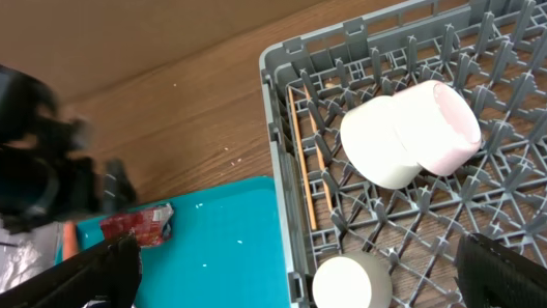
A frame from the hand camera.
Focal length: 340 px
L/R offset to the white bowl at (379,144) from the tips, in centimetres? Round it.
Right: 9 centimetres

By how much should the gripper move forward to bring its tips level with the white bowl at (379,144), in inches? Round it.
11 inches

